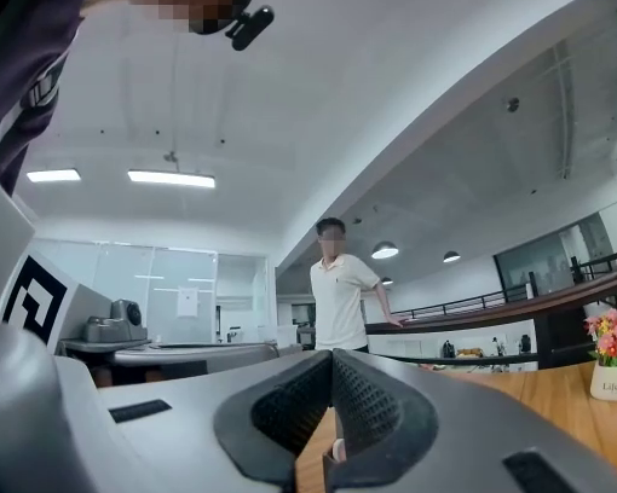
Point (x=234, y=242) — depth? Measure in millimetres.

3915 millimetres

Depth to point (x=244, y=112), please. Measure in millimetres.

2534 millimetres

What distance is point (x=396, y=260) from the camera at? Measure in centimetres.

774.3 centimetres

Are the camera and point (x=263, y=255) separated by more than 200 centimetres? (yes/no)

Yes

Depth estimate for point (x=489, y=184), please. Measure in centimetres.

323.2 centimetres

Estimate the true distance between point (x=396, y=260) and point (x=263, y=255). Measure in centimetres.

624.0 centimetres

